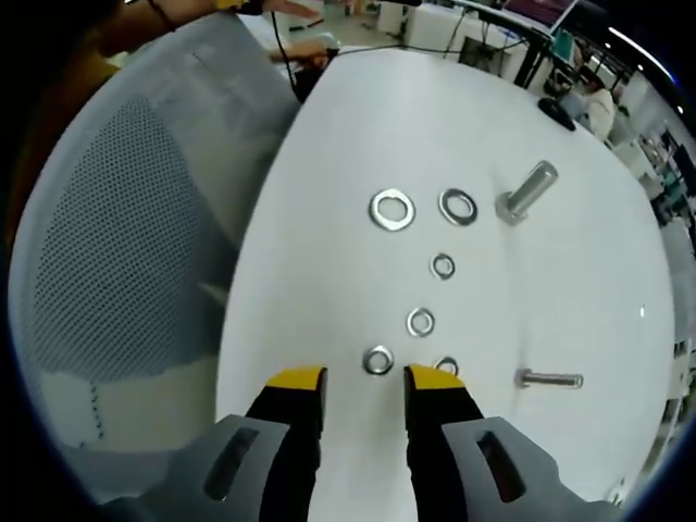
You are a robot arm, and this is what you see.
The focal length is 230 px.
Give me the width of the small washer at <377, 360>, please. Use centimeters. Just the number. 2
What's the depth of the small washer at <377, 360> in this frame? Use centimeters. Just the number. 13
